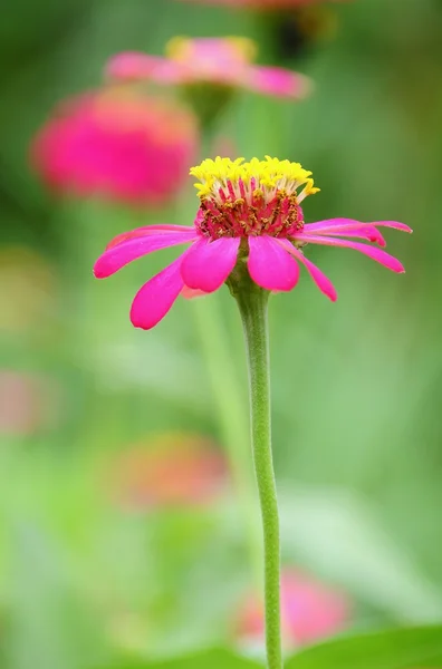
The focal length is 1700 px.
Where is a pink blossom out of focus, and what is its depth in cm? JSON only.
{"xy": [209, 68], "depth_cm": 39.6}
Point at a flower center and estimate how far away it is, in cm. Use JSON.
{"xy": [251, 197], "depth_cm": 26.2}
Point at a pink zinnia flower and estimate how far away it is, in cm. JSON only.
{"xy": [239, 235], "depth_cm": 25.7}
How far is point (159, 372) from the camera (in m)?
0.48
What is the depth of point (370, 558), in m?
0.43
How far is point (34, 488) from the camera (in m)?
0.51
